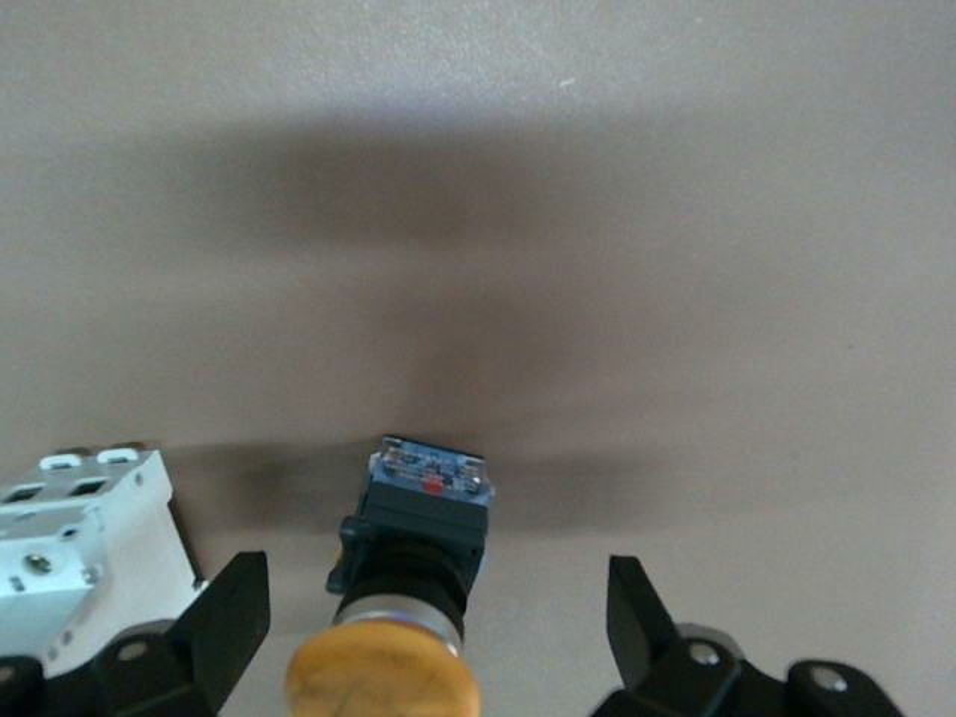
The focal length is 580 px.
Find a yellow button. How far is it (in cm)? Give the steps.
Pixel: (381, 680)
Edge pixels: (289, 667), (466, 667)
Span in pixels = 466 - 289 = 177 px
Physical span: about 3.4 cm
Depth = focal length * physical span / span in pixels = 580 * 3.4 / 177 = 11.1 cm
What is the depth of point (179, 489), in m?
0.179
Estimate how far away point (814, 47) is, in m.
0.140
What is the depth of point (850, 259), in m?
0.160
